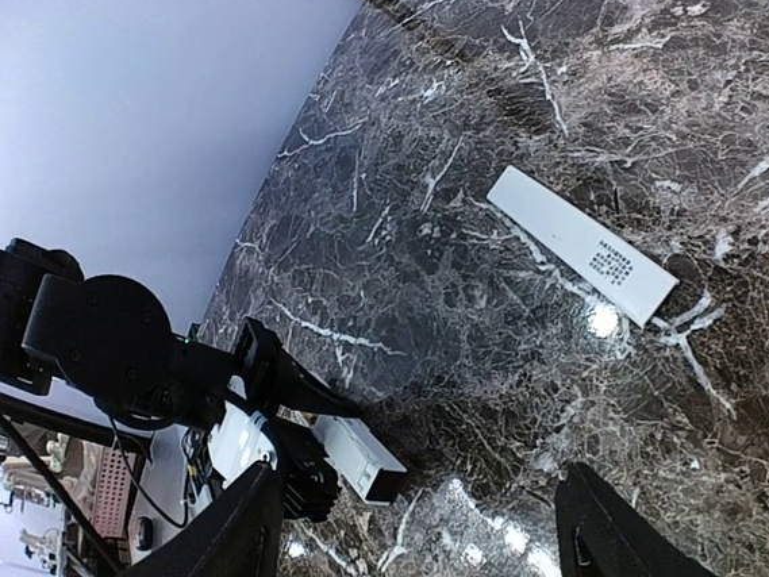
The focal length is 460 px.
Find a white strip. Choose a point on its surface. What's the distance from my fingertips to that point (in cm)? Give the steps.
Where the fingertips would meet: pixel (421, 488), depth ≈ 9.4 cm
White strip: pixel (616, 269), depth ≈ 22.0 cm
Forward = object depth - fingertip depth = 22.0 - 9.4 = 12.6 cm
Right of the fingertips ≈ 9.9 cm
Down from the fingertips ≈ -4.4 cm
Distance = √(forward² + right² + down²) = √(12.6² + 9.9² + (-4.4)²) = 16.6 cm
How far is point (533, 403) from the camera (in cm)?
23.4
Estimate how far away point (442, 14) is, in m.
0.493
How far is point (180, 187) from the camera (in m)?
0.714
